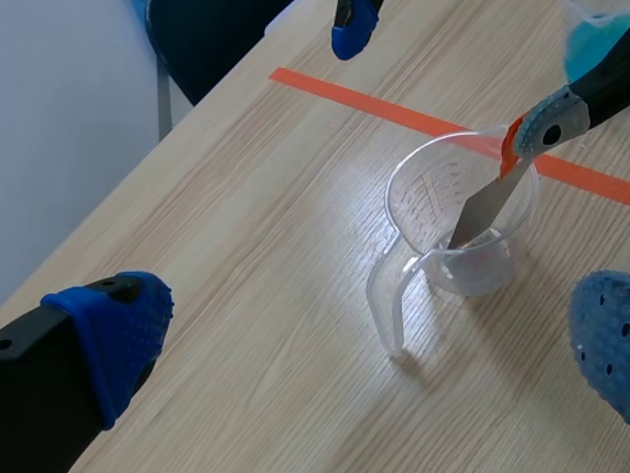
(1) The surface at column 145, row 139 is how far from the camera?
A: 60.8 inches
B: 124.7 inches
Solution: A
(2) What's the z-distance of the surface at column 537, row 404 from the camera?
A: 24.5 inches
B: 12.0 inches
Solution: B
(3) Does the surface at column 427, row 194 fall at a range of less than 10 inches from the camera?
A: Yes
B: No
Solution: B
(4) Which one is closer up, the surface at column 432, row 309 or the surface at column 241, row 124?
A: the surface at column 432, row 309
B: the surface at column 241, row 124
Solution: A
